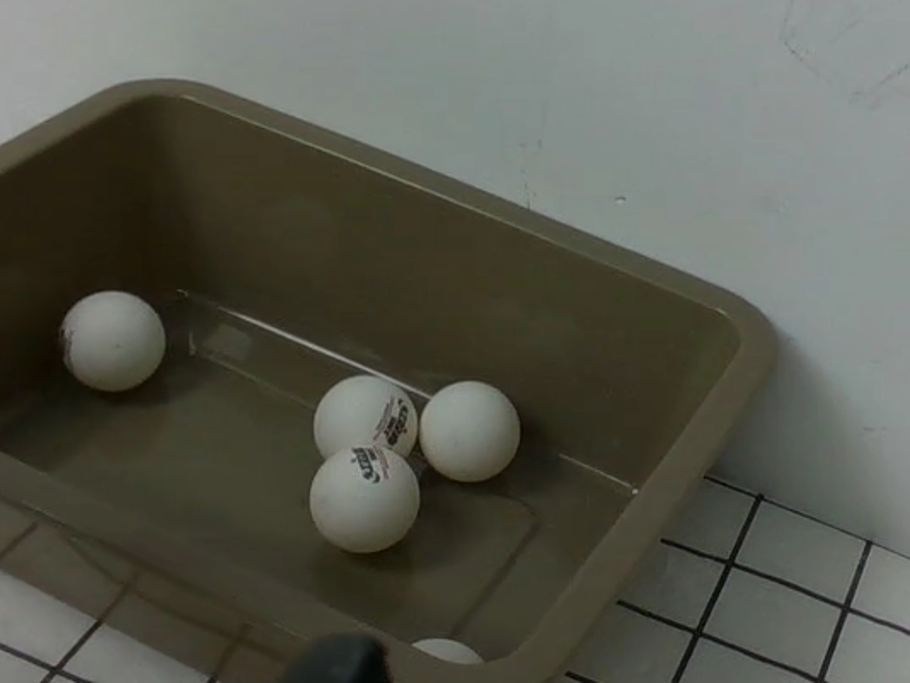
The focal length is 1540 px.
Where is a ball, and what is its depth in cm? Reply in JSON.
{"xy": [111, 327], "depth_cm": 61.4}
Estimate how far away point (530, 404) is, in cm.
63.7
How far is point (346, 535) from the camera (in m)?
0.559
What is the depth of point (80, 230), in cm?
62.5
